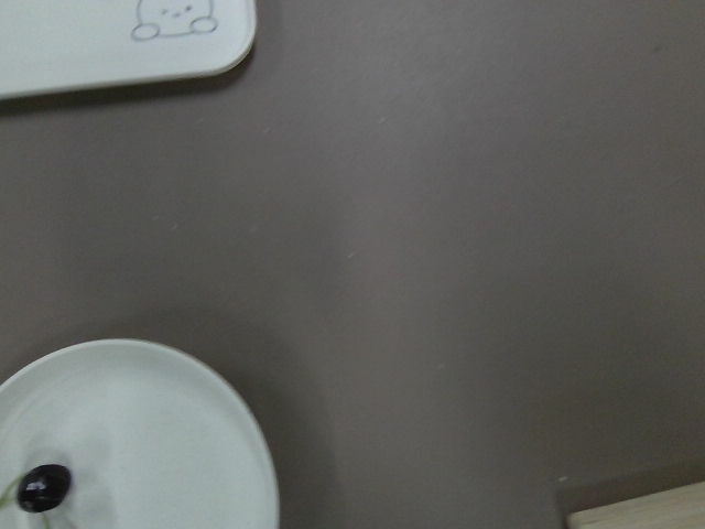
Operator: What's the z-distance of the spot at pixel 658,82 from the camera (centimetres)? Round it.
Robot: 35
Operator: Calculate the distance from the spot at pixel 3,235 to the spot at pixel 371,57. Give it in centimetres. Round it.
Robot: 28
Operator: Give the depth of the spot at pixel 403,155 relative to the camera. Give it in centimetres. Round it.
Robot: 34
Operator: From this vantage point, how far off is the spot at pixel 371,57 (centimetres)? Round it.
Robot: 35
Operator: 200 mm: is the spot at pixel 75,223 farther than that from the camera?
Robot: yes
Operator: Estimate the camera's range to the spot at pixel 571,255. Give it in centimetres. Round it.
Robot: 33
